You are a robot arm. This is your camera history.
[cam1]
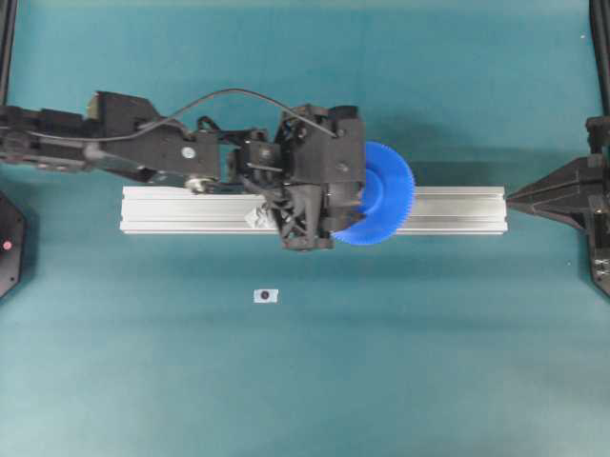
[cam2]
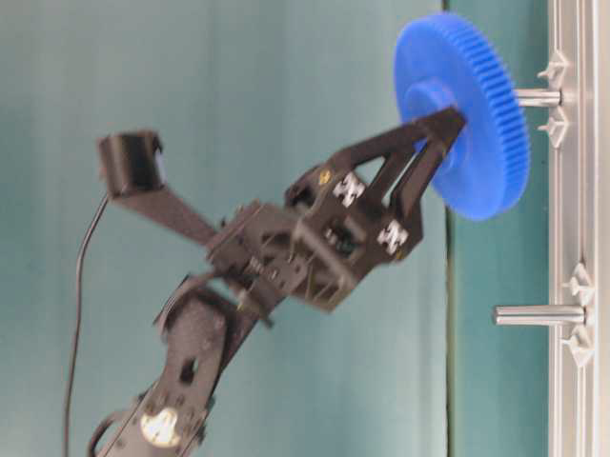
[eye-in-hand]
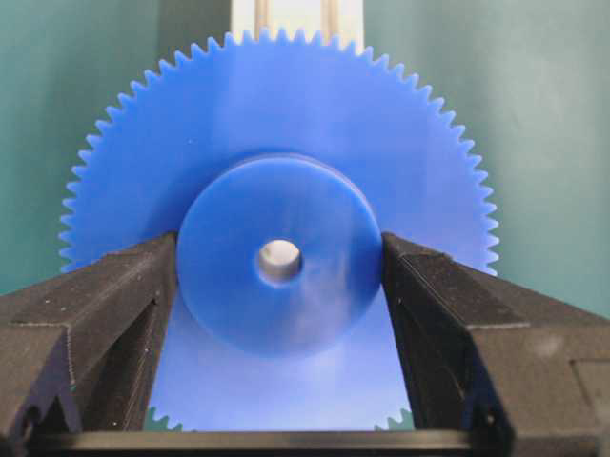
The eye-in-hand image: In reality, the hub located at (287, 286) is five centimetres wide.
